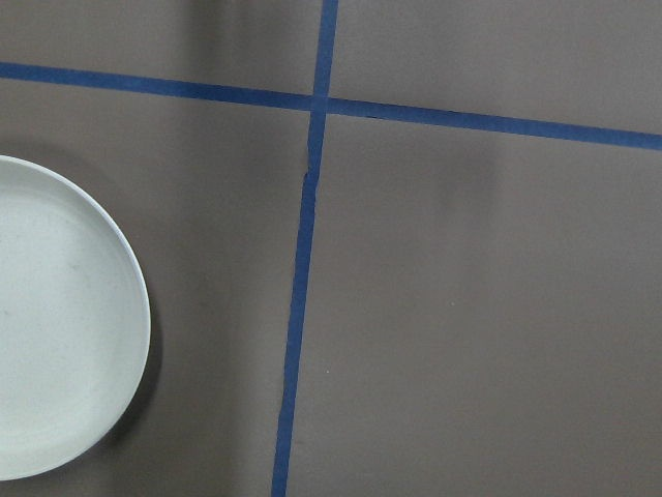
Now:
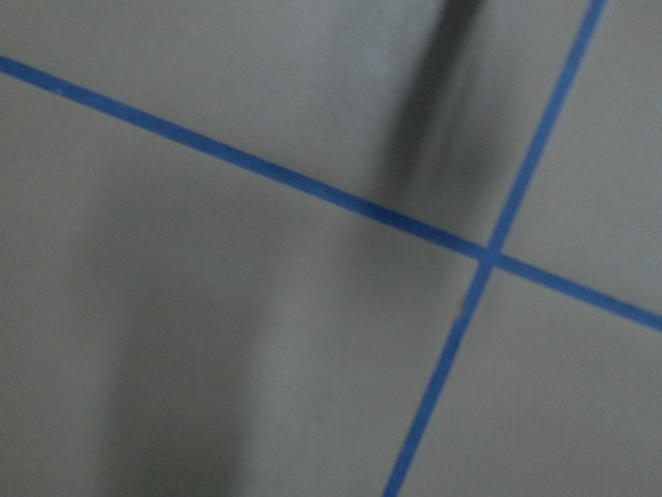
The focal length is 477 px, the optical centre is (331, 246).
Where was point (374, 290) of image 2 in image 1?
[219, 166]
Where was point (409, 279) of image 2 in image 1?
[248, 146]
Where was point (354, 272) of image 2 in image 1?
[194, 154]
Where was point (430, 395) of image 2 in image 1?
[303, 253]
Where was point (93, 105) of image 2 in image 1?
out of view
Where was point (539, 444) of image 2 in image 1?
[424, 274]
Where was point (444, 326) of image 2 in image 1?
[296, 183]
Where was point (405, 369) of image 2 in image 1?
[272, 234]
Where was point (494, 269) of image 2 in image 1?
[329, 115]
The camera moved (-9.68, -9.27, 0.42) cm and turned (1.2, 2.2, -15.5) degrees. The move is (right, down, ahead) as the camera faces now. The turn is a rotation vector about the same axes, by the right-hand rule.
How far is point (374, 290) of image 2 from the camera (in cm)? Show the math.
Same point in image 1: (219, 166)
Lens distortion: small
With the camera's turn undone = (219, 166) rotated by (-1.2, -2.2, 15.5) degrees = (225, 146)
Parallax in x = 225 - 374 = -149 px
Pixels from centre = 225 - 331 = -106 px
Depth = (focal length * move right - pixels from centre * move ahead) / parallax = (477 * (-9.68) - (-106) * 0.42) / (-149) = (-4617.36 - (-44.52)) / (-149) = -4572.84 / (-149) = 30.7 cm
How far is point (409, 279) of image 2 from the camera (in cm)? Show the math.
Same point in image 1: (248, 146)
Lens distortion: small
With the camera's turn undone = (248, 146) rotated by (-1.2, -2.2, 15.5) degrees = (258, 135)
Parallax in x = 258 - 409 = -151 px
Pixels from centre = 258 - 331 = -73 px
Depth = (focal length * move right - pixels from centre * move ahead) / parallax = (477 * (-9.68) - (-73) * 0.42) / (-151) = (-4617.36 - (-30.66)) / (-151) = -4586.7 / (-151) = 30.4 cm
